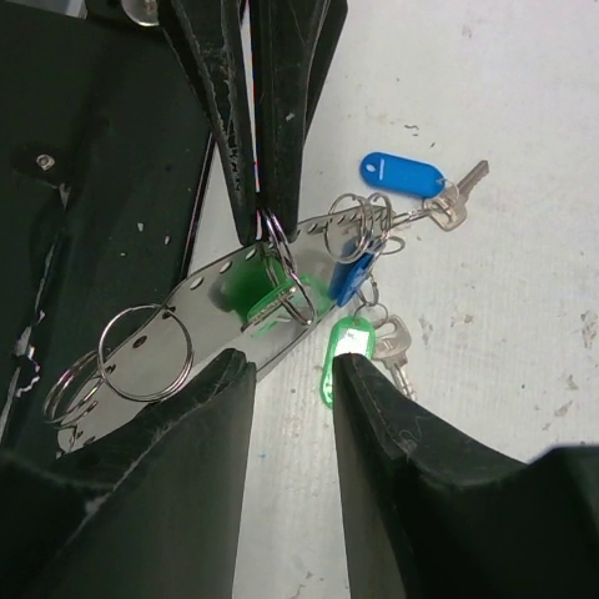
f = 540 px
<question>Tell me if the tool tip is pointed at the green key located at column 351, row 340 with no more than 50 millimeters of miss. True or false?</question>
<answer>false</answer>
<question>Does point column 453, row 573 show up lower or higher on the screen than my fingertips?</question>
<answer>Point column 453, row 573 is lower in the picture.</answer>
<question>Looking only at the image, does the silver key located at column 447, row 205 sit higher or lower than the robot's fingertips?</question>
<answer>In the image, the silver key located at column 447, row 205 appears higher than the robot's fingertips.</answer>
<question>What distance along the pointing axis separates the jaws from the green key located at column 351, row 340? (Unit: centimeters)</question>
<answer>The axial distance from the jaws to the green key located at column 351, row 340 is 8.2 centimeters.</answer>
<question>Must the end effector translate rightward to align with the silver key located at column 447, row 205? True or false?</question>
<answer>true</answer>
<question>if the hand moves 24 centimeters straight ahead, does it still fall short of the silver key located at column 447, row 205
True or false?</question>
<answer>false</answer>
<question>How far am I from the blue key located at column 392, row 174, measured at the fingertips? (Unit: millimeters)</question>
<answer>The straight-line distance between the gripper tips and the blue key located at column 392, row 174 is 186 millimeters.</answer>
